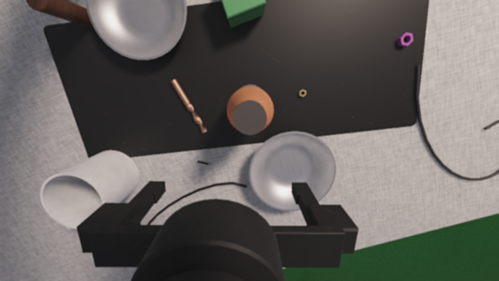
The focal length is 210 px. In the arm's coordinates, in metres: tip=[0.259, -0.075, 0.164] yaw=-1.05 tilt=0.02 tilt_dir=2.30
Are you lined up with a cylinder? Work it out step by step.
Cylinder: at (62, 10)
Spot straight below the gripper: (240, 132)
Offset right in the image ≈ -0.213 m
Offset up in the image ≈ 0.159 m
Image right, in the arm's axes = (cos(yaw), sin(yaw)) = (cos(-1.05), sin(-1.05)) = (0.498, -0.867)
Image up, in the arm's axes = (-sin(yaw), cos(yaw)) = (0.867, 0.498)
Move = offset right · image right + offset up · image up = -0.213 · (0.498, -0.867) + 0.159 · (0.867, 0.498) = (0.032, 0.264) m
Goal = tip + move = (0.259, -0.075) + (0.032, 0.264) = (0.291, 0.189) m
Distance to move = √(0.032² + 0.264²) = 0.266 m
Lined up (within 0.02 m)? 0.266 ≥ 0.02, so no
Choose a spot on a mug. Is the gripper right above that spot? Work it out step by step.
Mug: at (81, 196)
Spot straight below the gripper: (240, 132)
Offset right in the image ≈ -0.254 m
Offset up in the image ≈ -0.102 m
Image right, in the arm's axes = (cos(yaw), sin(yaw)) = (cos(-1.05), sin(-1.05)) = (0.498, -0.867)
Image up, in the arm's axes = (-sin(yaw), cos(yaw)) = (0.867, 0.498)
Move = offset right · image right + offset up · image up = -0.254 · (0.498, -0.867) + (-0.102) · (0.867, 0.498) = (-0.215, 0.169) m
Goal = tip + move = (0.259, -0.075) + (-0.215, 0.169) = (0.044, 0.094) m
Distance to move = √((-0.215)² + 0.169²) = 0.273 m
Lined up (within 0.02 m)? 0.273 ≥ 0.02, so no
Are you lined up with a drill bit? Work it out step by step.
Drill bit: at (187, 103)
Spot straight below the gripper: (240, 132)
Offset right in the image ≈ -0.082 m
Offset up in the image ≈ 0.047 m
Image right, in the arm's axes = (cos(yaw), sin(yaw)) = (cos(-1.05), sin(-1.05)) = (0.498, -0.867)
Image up, in the arm's axes = (-sin(yaw), cos(yaw)) = (0.867, 0.498)
Move = offset right · image right + offset up · image up = -0.082 · (0.498, -0.867) + 0.047 · (0.867, 0.498) = (0.000, 0.095) m
Goal = tip + move = (0.259, -0.075) + (0.000, 0.095) = (0.259, 0.020) m
Distance to move = √(0.000² + 0.095²) = 0.095 m
Lined up (within 0.02 m)? 0.095 ≥ 0.02, so no
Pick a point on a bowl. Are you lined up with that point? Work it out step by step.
Bowl: at (290, 166)
Spot straight below the gripper: (240, 132)
Offset right in the image ≈ 0.087 m
Offset up in the image ≈ -0.058 m
Image right, in the arm's axes = (cos(yaw), sin(yaw)) = (cos(-1.05), sin(-1.05)) = (0.498, -0.867)
Image up, in the arm's axes = (-sin(yaw), cos(yaw)) = (0.867, 0.498)
Move = offset right · image right + offset up · image up = 0.087 · (0.498, -0.867) + (-0.058) · (0.867, 0.498) = (-0.007, -0.104) m
Goal = tip + move = (0.259, -0.075) + (-0.007, -0.104) = (0.252, -0.179) m
Distance to move = √((-0.007)² + (-0.104)²) = 0.104 m
Lined up (within 0.02 m)? 0.104 ≥ 0.02, so no
